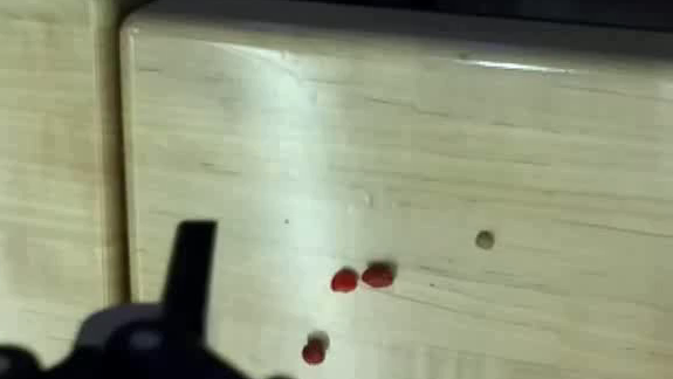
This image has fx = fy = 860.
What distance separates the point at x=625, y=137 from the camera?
Approx. 24.4 cm
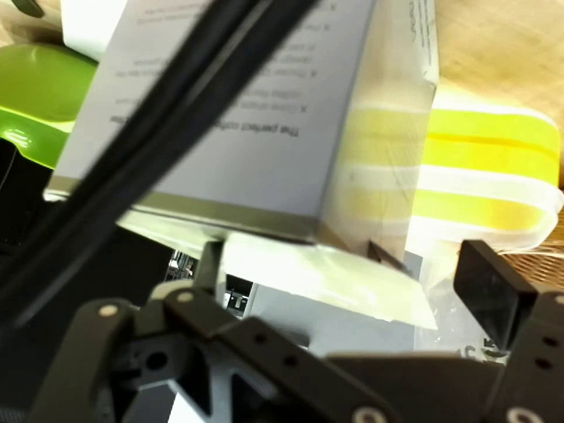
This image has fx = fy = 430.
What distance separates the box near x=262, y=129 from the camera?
Approx. 12.7 cm
